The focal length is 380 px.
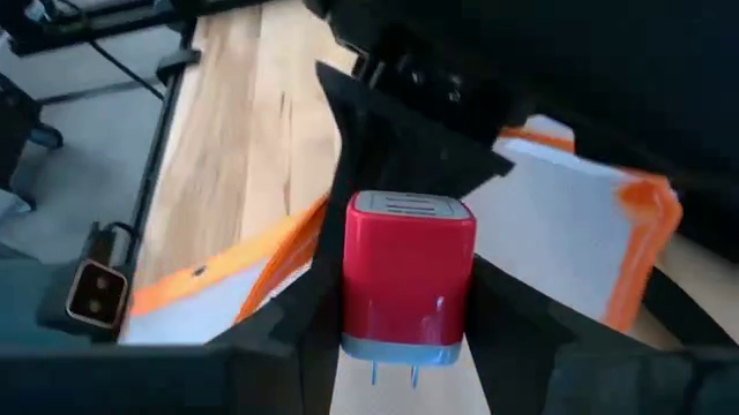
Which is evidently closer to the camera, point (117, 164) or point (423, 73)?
point (423, 73)

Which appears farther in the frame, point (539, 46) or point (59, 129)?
point (59, 129)

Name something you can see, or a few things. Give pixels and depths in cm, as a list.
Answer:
- red charger block [409,283]: 8.6 cm

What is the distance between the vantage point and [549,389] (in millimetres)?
62

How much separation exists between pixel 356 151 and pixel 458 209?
37mm

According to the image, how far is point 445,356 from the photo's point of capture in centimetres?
8.8

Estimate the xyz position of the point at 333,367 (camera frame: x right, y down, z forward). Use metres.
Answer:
(-0.008, 0.037, 0.086)

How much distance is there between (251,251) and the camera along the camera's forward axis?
0.316 m

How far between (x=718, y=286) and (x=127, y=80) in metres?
2.138

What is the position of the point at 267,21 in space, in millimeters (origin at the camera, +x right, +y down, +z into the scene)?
(-135, -249, 495)

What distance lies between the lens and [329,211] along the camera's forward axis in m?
0.122

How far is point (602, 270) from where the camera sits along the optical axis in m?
0.259

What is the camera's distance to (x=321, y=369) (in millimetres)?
73

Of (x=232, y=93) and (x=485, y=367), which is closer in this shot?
(x=485, y=367)

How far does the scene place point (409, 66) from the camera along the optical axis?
0.102 meters

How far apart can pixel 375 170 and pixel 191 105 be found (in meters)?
0.395

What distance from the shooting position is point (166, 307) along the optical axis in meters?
0.301

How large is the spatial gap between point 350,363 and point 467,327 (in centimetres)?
18.2
